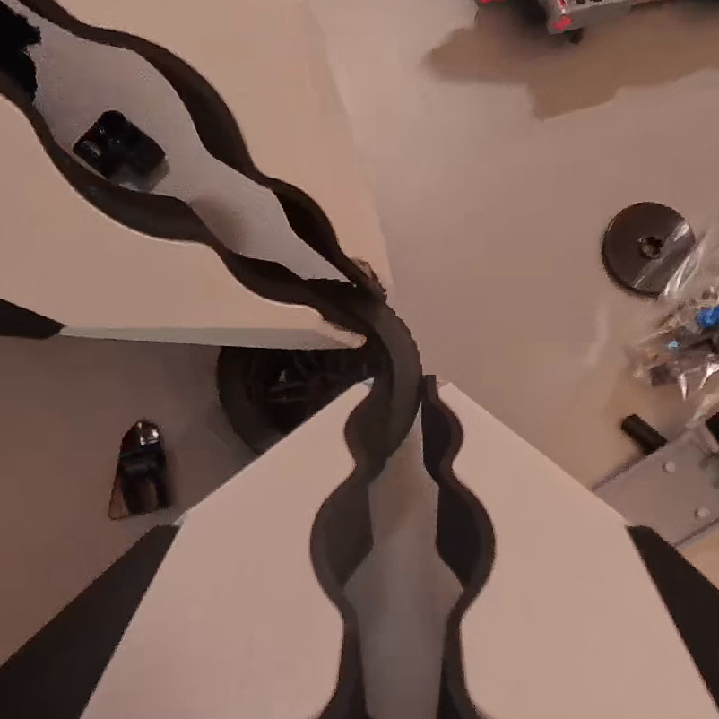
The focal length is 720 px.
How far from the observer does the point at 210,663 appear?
0.073 m

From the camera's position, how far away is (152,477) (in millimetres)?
171

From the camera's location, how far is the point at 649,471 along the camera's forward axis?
6.70 inches

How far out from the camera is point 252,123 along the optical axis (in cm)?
11.7

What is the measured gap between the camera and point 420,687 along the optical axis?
6.47 inches

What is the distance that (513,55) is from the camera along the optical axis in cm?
20.1

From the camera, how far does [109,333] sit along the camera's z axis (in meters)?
0.122
